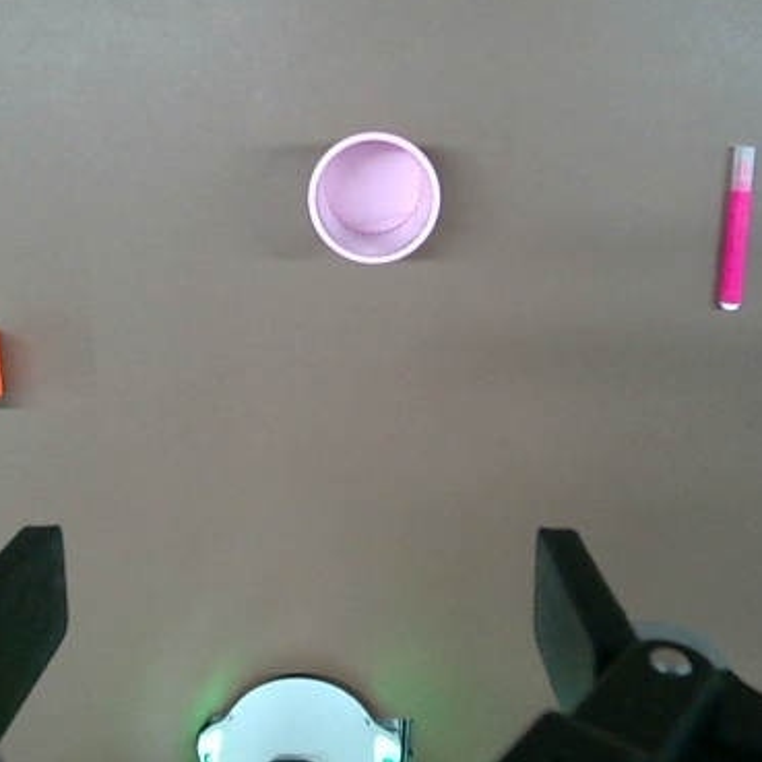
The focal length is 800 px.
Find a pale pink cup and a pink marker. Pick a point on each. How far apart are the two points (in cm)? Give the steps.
Pale pink cup: pixel (374, 199), depth ≈ 63.6 cm
Pink marker: pixel (732, 226), depth ≈ 63.9 cm
Offset across the image ≈ 28.8 cm
Depth offset = 63.9 − 63.6 = 0.3 cm
Distance = √(offset across the image² + depth offset²) = √(28.8² + 0.3²) = 28.8 cm
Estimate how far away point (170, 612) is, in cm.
72.3
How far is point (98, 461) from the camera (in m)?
0.69
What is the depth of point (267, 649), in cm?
72.9
